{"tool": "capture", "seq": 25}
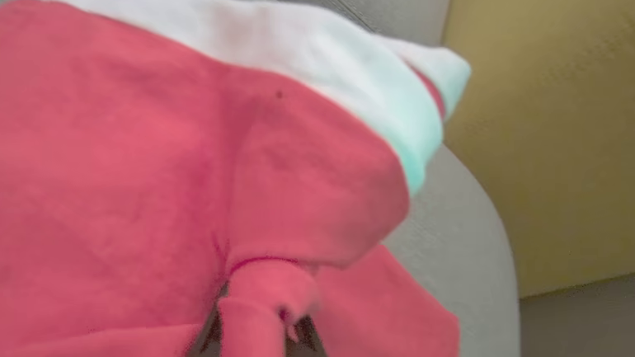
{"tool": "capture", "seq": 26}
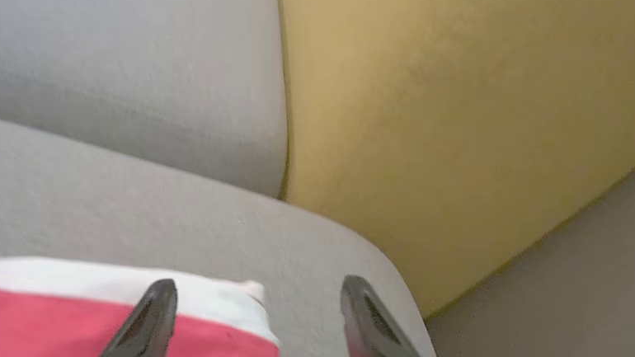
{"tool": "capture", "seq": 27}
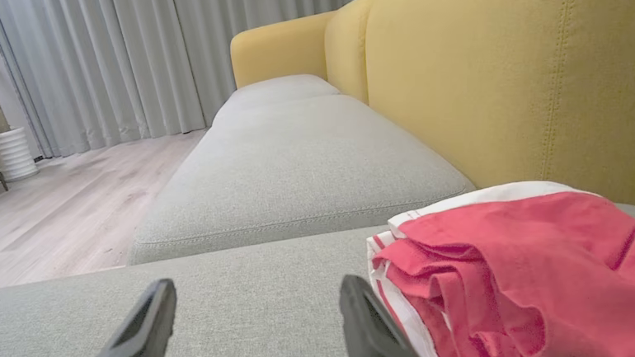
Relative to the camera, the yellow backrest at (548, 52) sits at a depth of 53.6 cm.
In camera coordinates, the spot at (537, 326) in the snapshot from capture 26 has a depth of 52.6 cm.
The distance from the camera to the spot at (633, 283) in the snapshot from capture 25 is 51.2 cm.
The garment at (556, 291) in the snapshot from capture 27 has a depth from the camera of 17.4 cm.
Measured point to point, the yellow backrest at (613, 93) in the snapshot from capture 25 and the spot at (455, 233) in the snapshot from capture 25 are 17.5 cm apart.
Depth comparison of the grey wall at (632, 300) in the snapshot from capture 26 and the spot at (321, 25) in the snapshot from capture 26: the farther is the spot at (321, 25) in the snapshot from capture 26.
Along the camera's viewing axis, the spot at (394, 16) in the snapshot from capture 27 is 115.8 cm out.
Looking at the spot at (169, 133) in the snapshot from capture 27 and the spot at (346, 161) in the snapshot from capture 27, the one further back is the spot at (169, 133) in the snapshot from capture 27.
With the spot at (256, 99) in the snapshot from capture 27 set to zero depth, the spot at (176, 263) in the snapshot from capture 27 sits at -148.0 cm.
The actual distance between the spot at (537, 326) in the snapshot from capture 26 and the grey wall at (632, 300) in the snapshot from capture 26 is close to 11.0 cm.
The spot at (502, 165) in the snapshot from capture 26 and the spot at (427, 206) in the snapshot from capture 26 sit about 8.0 cm from each other.
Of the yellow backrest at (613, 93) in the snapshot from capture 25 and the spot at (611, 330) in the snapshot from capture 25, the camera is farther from the spot at (611, 330) in the snapshot from capture 25.
